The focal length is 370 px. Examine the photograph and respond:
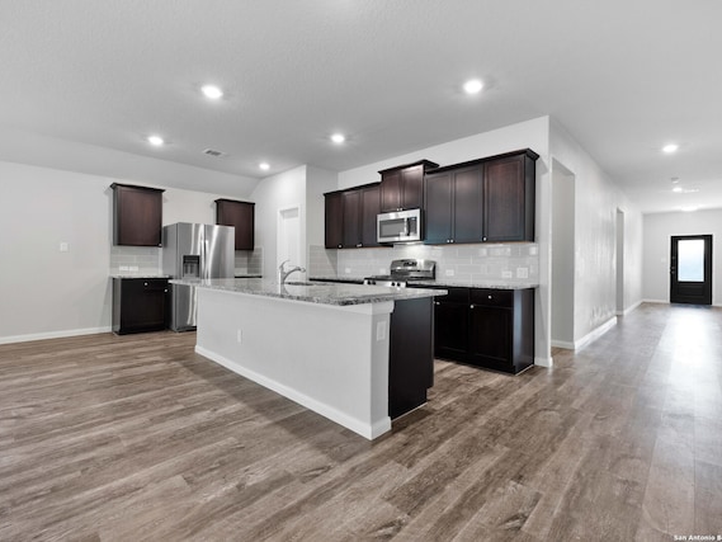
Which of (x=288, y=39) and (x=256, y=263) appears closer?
(x=288, y=39)

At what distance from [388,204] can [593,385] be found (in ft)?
10.8

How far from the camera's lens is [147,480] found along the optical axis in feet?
6.34

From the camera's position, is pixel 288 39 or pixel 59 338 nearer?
pixel 288 39

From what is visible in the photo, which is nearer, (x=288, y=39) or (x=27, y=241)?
(x=288, y=39)

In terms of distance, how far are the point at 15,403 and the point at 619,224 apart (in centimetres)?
987

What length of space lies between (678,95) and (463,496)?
3970mm

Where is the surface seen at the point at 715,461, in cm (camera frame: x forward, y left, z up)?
(200, -200, -107)

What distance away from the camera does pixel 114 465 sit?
6.84 feet

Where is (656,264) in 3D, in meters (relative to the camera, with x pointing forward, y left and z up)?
(10.37, -8.59, 0.18)

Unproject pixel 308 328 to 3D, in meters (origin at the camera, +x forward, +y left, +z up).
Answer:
(2.83, 0.39, -0.43)

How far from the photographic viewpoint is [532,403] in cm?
292

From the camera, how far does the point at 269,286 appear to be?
11.2ft

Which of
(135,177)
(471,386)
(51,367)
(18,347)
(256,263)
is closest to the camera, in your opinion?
(471,386)

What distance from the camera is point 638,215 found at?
32.2 ft

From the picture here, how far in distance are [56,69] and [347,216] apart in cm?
378

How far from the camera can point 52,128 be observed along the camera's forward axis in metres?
4.54

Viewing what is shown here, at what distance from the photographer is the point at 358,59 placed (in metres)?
2.89

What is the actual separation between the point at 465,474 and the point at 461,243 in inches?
114

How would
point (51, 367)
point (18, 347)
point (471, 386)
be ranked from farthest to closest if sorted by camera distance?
point (18, 347) > point (51, 367) > point (471, 386)

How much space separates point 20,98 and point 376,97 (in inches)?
135

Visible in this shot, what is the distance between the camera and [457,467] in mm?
1994

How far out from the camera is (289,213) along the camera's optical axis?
6.68 m
